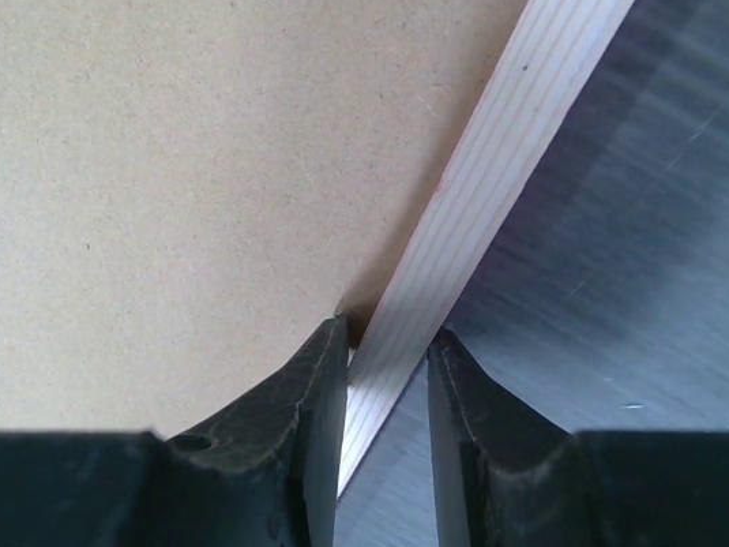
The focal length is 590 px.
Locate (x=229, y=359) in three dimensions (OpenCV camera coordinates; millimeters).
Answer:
(-40, 26, 179)

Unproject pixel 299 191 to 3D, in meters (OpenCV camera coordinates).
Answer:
(-0.016, -0.020, 0.144)

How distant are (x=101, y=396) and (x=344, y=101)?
0.467 ft

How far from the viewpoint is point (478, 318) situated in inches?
5.87

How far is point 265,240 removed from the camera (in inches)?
6.09

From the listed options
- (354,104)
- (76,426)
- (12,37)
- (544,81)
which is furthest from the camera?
(76,426)

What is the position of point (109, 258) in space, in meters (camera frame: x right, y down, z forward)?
(-0.075, -0.004, 0.177)

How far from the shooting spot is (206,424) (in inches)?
3.42

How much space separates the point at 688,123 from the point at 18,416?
0.812 ft

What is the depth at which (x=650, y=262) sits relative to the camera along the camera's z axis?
0.412 feet

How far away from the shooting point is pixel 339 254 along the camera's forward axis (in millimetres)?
149

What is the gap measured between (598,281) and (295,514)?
87mm

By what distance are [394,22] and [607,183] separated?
0.055m

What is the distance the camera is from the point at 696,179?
11.4 centimetres

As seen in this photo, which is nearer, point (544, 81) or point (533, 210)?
point (544, 81)

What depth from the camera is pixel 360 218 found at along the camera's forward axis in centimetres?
14.2

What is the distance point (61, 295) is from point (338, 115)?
0.383ft

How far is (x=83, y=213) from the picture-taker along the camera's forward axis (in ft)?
0.567

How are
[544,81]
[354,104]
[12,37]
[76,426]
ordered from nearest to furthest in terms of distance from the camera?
1. [544,81]
2. [354,104]
3. [12,37]
4. [76,426]

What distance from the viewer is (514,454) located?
6.9 centimetres

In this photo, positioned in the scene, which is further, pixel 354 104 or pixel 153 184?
pixel 153 184

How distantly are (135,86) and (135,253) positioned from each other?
0.048 meters
